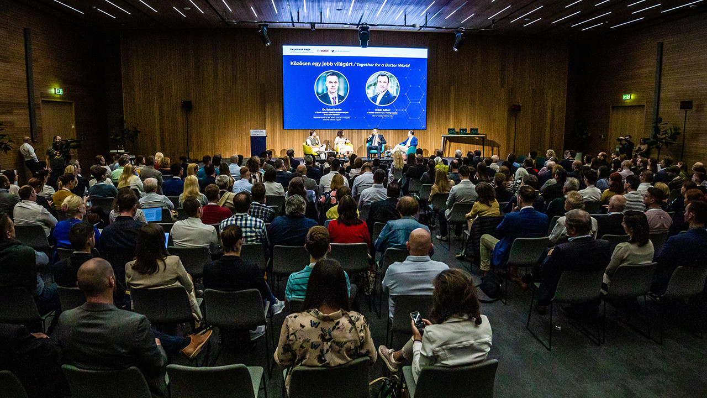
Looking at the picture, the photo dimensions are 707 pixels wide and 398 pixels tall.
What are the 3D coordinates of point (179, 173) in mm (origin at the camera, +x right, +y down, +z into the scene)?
(-2922, -423, 7637)

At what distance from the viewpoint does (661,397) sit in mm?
3170

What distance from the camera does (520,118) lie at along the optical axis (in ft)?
55.2

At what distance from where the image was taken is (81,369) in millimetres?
2123

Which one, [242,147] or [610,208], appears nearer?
[610,208]

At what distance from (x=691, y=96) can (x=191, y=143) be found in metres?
15.4

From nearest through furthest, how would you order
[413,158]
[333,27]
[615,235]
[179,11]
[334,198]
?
[615,235], [334,198], [413,158], [179,11], [333,27]

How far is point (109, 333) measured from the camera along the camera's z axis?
2.22 meters

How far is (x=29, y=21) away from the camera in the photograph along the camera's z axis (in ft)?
39.4

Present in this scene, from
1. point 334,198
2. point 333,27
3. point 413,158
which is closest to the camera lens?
point 334,198

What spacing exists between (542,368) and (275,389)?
2.06 meters

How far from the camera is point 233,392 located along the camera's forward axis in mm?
2234

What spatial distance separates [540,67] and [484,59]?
2.24 metres

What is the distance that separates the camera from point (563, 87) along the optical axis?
16.9 meters

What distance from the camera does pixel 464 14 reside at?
12.8 m

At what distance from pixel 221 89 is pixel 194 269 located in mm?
12396

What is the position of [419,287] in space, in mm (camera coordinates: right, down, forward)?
(467, 627, 3209)

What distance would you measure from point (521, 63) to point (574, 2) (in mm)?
5212

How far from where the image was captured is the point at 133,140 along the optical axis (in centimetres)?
1543

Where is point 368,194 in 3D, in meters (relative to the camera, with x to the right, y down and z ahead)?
(0.20, -0.06, 6.22)

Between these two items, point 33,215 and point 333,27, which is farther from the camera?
point 333,27

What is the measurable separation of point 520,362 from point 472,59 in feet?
46.9

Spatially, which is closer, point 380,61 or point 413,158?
point 413,158
